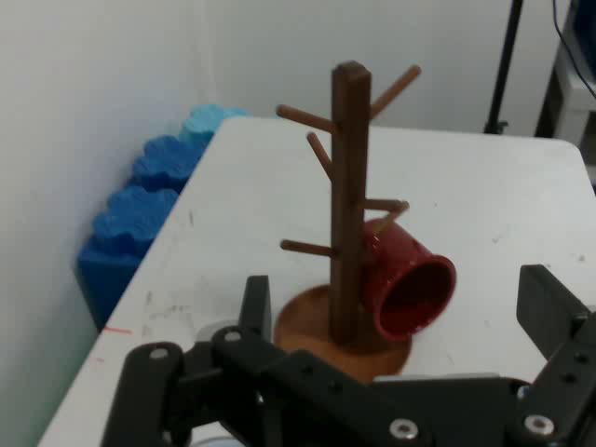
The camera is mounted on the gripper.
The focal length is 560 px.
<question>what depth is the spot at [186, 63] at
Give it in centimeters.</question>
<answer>122.6</answer>
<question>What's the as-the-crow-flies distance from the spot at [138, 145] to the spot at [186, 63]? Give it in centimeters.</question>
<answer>29.0</answer>
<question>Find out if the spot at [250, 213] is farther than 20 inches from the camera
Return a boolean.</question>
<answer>true</answer>
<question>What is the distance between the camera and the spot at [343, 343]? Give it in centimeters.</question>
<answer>59.3</answer>
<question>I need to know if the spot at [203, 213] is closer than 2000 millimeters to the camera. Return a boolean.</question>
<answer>true</answer>
